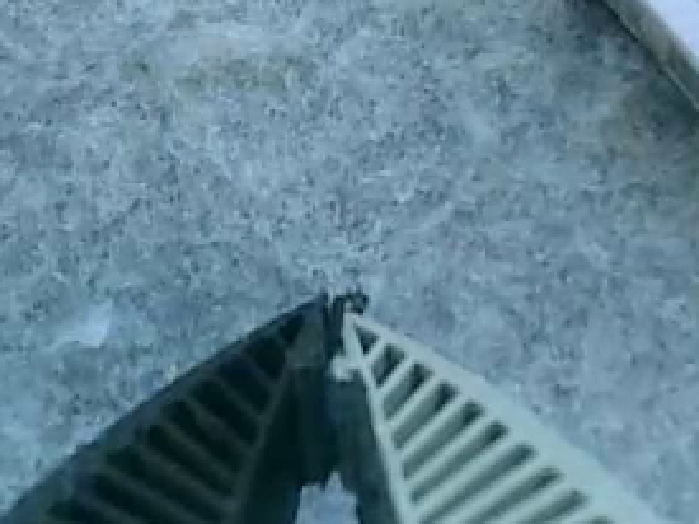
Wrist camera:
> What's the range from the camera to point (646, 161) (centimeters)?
14.0 cm
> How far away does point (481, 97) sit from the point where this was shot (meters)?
0.146 m
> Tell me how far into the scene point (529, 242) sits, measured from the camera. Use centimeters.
14.1 cm
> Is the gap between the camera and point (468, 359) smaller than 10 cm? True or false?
false
